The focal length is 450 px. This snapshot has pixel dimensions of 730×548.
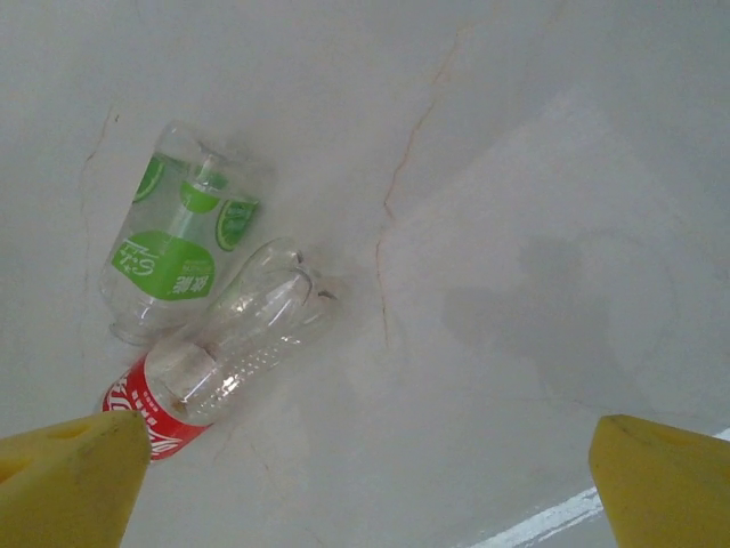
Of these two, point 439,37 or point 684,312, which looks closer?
point 684,312

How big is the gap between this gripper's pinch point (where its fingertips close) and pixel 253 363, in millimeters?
165

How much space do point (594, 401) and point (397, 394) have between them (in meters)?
0.106

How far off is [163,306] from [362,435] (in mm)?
143

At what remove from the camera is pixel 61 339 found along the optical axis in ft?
1.233

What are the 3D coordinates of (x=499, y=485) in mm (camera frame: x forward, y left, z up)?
(246, -75, -117)

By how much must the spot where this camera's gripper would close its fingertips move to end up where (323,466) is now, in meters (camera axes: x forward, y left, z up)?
(0.192, 0.027, -0.090)

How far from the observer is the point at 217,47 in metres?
0.306

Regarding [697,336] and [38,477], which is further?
[697,336]

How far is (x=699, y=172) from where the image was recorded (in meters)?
0.208

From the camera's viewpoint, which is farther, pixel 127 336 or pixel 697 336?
pixel 127 336

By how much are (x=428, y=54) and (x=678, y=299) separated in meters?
0.183

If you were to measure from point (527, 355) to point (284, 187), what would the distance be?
0.178 meters

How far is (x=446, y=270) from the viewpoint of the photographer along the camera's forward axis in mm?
253

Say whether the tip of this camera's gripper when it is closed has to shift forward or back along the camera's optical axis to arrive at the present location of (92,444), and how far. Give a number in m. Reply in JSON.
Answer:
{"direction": "back", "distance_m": 0.017}

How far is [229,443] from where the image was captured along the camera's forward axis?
1.028 ft

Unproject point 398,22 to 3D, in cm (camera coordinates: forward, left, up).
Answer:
(25.8, -2.1, 14.6)

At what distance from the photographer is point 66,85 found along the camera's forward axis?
1.192 ft

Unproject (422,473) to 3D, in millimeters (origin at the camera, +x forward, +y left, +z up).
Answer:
(262, -35, -117)

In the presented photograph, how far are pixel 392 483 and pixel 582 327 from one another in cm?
14.3

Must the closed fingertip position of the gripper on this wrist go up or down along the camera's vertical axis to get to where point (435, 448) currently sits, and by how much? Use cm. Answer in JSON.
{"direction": "down", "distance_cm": 6.7}

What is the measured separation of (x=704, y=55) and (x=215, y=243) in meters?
0.270

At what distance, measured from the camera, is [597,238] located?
22.4 centimetres

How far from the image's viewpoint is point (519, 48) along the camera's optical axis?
0.235m

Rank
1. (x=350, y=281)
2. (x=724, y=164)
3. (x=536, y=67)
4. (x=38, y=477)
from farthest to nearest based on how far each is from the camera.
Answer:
(x=350, y=281), (x=536, y=67), (x=724, y=164), (x=38, y=477)

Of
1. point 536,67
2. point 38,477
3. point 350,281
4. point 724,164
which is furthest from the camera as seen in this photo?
point 350,281

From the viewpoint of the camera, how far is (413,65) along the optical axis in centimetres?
25.6
